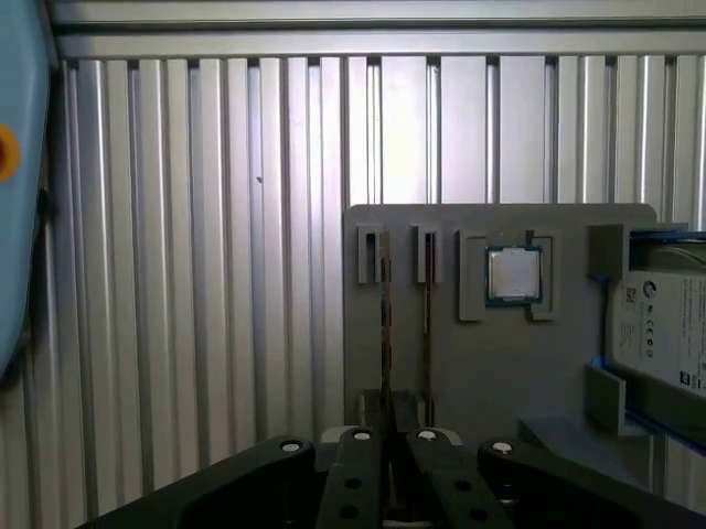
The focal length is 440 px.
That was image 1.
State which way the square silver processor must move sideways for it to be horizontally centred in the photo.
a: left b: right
a: left

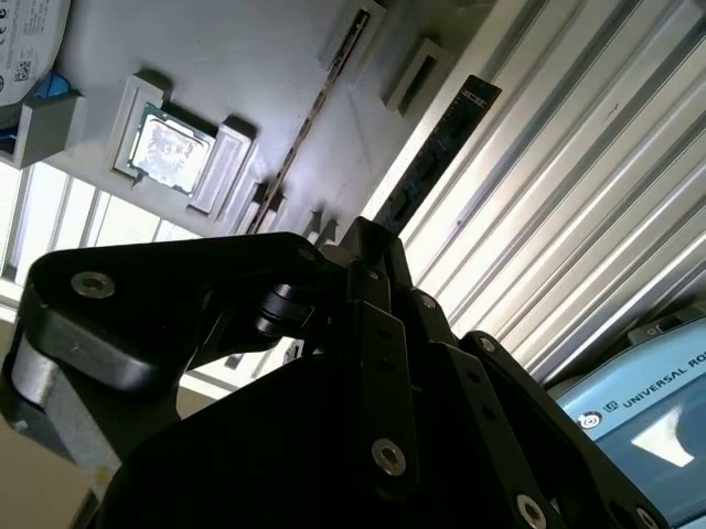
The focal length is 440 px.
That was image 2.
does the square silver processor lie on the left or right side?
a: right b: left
b: left

